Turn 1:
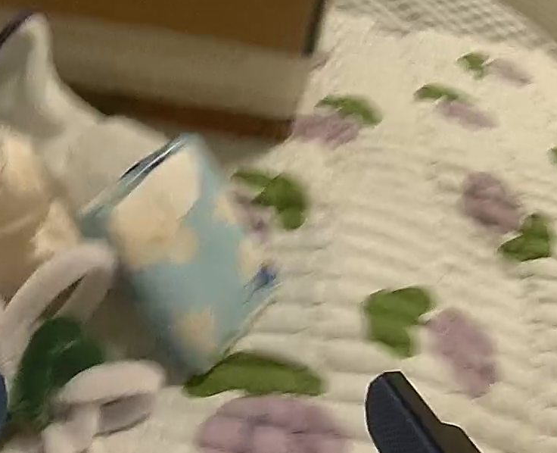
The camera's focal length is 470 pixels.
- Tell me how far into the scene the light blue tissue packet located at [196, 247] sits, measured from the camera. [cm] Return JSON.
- {"value_cm": 16.1}
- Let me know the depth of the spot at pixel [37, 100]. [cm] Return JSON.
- {"value_cm": 17.1}
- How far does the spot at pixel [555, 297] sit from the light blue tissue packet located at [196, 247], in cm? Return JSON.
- {"value_cm": 20.0}
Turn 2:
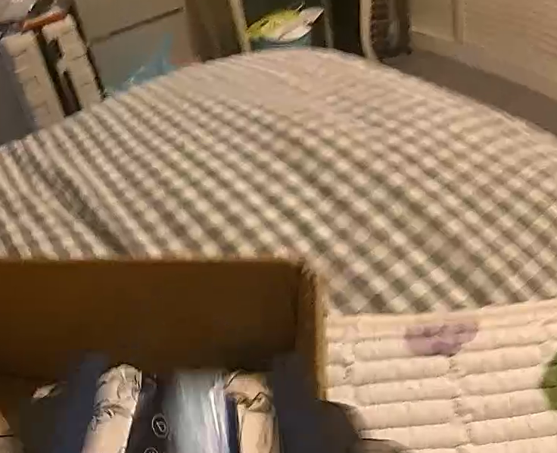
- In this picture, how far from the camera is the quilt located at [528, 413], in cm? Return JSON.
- {"value_cm": 22.2}
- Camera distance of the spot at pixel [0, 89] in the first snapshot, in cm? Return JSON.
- {"value_cm": 17.0}
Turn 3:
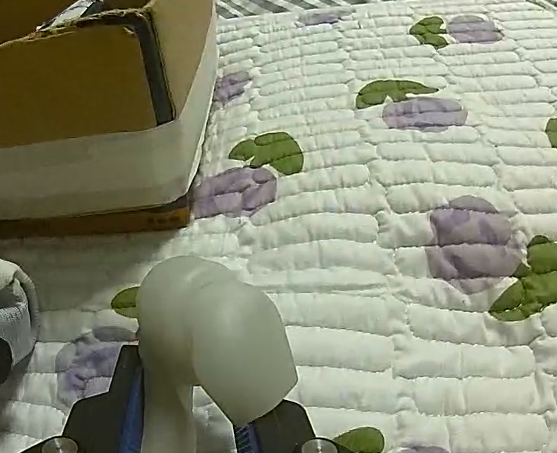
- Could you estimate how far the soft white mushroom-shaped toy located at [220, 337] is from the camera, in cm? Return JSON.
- {"value_cm": 9.2}
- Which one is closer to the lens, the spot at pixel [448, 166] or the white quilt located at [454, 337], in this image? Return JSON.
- {"value": "white quilt located at [454, 337]"}
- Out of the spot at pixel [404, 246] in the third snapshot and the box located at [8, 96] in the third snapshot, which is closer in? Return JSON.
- {"value": "box located at [8, 96] in the third snapshot"}
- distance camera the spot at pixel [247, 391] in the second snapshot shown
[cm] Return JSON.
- {"value_cm": 20.7}
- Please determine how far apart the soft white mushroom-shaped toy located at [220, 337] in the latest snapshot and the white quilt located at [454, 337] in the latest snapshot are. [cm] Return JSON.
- {"value_cm": 10.9}
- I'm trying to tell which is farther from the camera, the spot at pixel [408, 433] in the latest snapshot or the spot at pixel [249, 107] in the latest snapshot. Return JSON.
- {"value": "spot at pixel [249, 107] in the latest snapshot"}
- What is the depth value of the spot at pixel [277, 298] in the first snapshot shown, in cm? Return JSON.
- {"value_cm": 19.3}
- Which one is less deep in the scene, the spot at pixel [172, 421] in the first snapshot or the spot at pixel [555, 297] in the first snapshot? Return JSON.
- {"value": "spot at pixel [172, 421] in the first snapshot"}
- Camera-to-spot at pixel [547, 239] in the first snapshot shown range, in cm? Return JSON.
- {"value_cm": 25.1}
